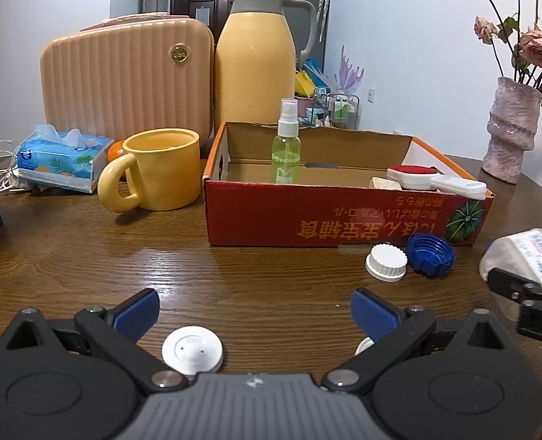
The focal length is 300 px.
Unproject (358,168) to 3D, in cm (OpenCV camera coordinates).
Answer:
(14.9, -8.7, 49.5)

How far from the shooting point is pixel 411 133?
4.426 ft

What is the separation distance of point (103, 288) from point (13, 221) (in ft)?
0.71

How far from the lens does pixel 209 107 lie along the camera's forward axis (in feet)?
1.49

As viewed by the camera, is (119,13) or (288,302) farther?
(119,13)

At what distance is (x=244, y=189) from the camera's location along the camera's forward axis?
25.6cm

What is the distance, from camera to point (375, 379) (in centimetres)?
6.2

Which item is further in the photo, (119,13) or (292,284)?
(119,13)

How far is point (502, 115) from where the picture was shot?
504 millimetres

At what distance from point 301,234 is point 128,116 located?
342 mm

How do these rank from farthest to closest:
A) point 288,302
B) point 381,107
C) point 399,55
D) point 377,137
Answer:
point 381,107 > point 399,55 > point 377,137 > point 288,302

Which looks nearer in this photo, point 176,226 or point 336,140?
point 176,226

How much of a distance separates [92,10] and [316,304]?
2874 mm

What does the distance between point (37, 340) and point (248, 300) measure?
0.582 ft

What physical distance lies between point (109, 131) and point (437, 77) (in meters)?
1.29

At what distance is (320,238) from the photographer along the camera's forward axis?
29.3 cm

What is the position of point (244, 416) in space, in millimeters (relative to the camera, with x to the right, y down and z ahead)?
(-5, 37, 48)

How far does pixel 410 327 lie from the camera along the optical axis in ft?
0.28

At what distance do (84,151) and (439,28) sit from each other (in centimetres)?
140.9

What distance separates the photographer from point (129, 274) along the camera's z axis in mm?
246

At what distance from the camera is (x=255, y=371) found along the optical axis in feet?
0.59

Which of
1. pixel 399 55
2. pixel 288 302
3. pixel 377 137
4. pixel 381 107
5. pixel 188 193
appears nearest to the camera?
pixel 288 302

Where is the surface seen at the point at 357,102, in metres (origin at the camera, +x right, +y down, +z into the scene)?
(0.612, -0.822, 1.947)
